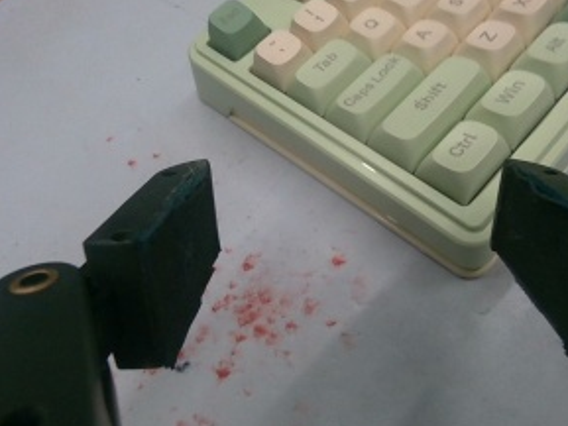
Prompt: Need the farther of the spot at pixel (109,112) and the spot at pixel (164,252) from the camera.
Response: Farther: the spot at pixel (109,112)

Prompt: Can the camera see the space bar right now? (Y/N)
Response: N

Prompt: Can the camera see the keyboard right now? (Y/N)
Response: Y

Prompt: What depth does the camera see the spot at pixel (464,269) at?
Response: It's about 0.121 m away.

